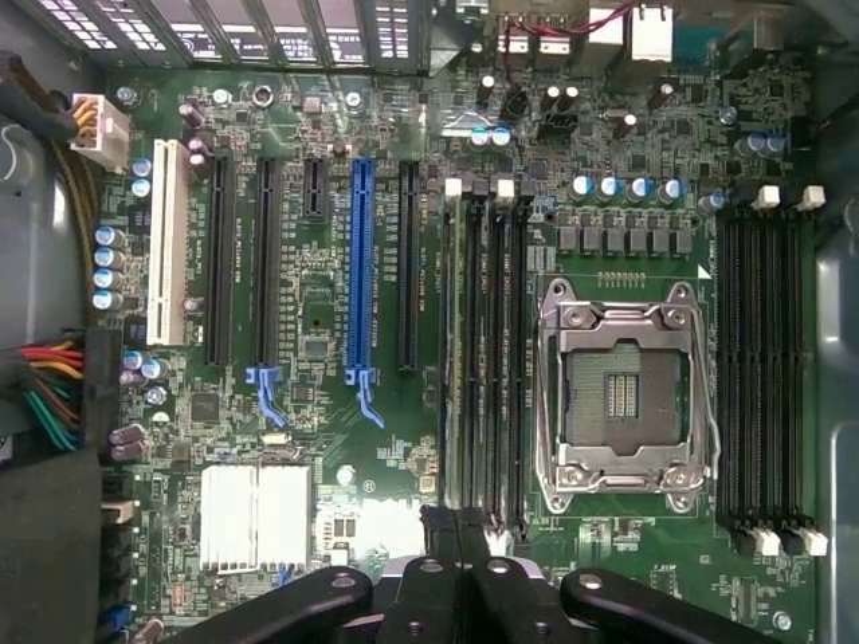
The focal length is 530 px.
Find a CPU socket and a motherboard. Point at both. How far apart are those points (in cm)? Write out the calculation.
CPU socket: pixel (622, 396), depth ~ 23.8 cm
Motherboard: pixel (454, 289), depth ~ 23.6 cm
Offset in the image plane ~ 9.0 cm
Depth offset = 23.8 - 23.6 = 0.2 cm
Straight-line distance = sqrt(offset in the image plane**2 + depth offset**2) = sqrt(9.0**2 + 0.2**2) = 9.0 cm
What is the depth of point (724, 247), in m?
0.241
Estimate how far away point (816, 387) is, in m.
0.245
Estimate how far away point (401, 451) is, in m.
0.237
